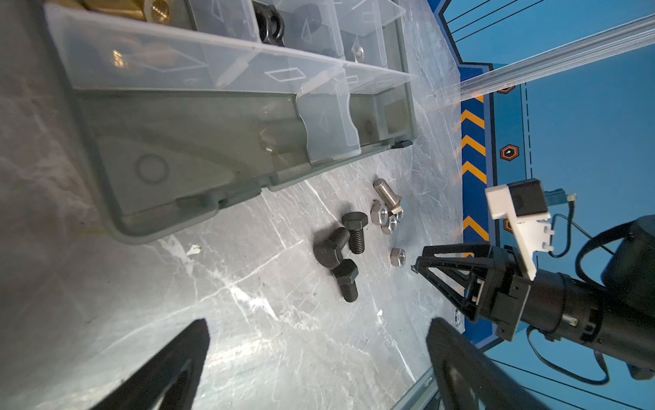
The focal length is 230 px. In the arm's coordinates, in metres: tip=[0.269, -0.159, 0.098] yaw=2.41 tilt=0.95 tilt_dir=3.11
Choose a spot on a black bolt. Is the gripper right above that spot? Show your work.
Black bolt: at (355, 219)
Going straight down, the gripper lands at: (221, 291)
Gap right in the picture ≈ 0.131 m
Gap up in the picture ≈ 0.045 m
Picture right, in the arm's axes = (cos(yaw), sin(yaw)) = (cos(2.41), sin(2.41)) = (-0.744, 0.668)
Picture up, in the arm's axes = (-sin(yaw), cos(yaw)) = (-0.668, -0.744)
Move = gap right × picture right + gap up × picture up = 0.131 × (-0.744, 0.668) + 0.045 × (-0.668, -0.744) = (-0.128, 0.054) m
New position = tip + move = (0.269, -0.159) + (-0.128, 0.054) = (0.141, -0.105) m
Distance to move = √((-0.128)² + 0.054²) = 0.139 m
Lined up (within 0.02 m)? 0.139 ≥ 0.02, so no
